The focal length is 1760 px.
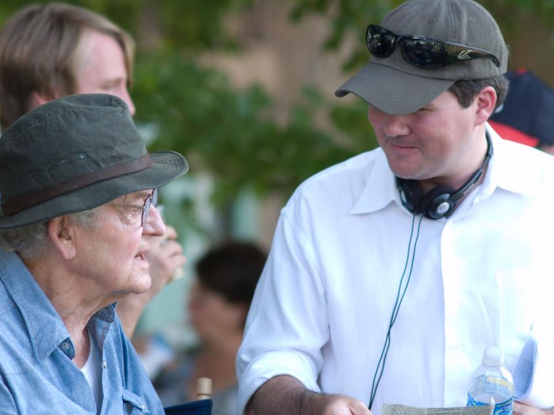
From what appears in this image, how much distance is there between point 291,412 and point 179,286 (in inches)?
539

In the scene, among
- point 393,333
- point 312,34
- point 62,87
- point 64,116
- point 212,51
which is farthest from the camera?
point 312,34

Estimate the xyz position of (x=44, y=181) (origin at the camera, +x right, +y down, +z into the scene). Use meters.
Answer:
(-0.61, -0.07, 4.59)

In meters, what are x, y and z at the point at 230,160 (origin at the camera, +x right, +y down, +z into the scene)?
(-0.29, -0.30, 11.10)

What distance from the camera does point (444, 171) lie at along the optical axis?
5579 mm

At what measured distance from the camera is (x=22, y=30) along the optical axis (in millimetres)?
6682

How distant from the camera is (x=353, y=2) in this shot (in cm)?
981

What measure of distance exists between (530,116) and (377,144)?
2894mm

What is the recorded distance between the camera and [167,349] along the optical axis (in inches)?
563

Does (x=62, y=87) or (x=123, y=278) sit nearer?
(x=123, y=278)

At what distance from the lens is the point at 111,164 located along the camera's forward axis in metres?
4.72

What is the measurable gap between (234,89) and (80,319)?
22.2 ft

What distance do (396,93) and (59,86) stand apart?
5.37 ft

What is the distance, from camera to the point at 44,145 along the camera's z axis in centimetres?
460

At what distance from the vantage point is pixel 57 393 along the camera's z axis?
451 centimetres

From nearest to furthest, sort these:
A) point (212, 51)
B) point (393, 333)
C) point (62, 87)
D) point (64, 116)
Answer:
point (64, 116) → point (393, 333) → point (62, 87) → point (212, 51)

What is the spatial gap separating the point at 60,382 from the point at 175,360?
7.76 metres

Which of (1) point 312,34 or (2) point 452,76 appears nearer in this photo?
(2) point 452,76

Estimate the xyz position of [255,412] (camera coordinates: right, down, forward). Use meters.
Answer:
(-0.07, 0.66, 5.64)

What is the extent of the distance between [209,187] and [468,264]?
27.2ft

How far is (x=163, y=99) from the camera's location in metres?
10.8

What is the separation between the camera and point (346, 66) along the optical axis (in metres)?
9.95

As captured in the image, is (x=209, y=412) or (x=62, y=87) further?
(x=62, y=87)
